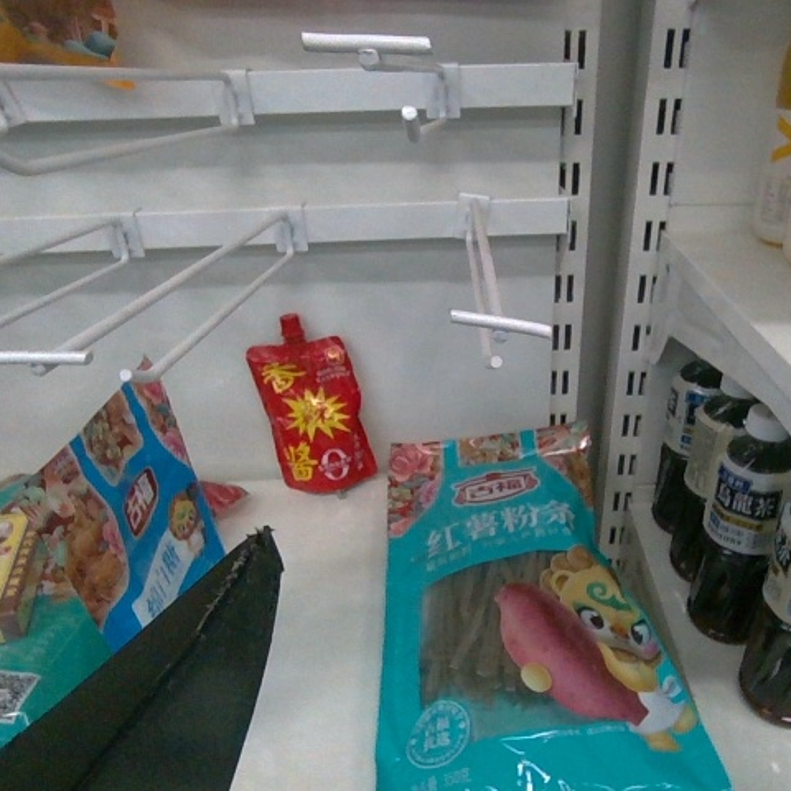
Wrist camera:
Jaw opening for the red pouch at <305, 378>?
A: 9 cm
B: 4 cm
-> A
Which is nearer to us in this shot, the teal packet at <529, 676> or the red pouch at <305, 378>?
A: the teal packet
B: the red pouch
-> A
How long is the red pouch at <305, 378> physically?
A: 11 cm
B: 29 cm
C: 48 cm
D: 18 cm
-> D
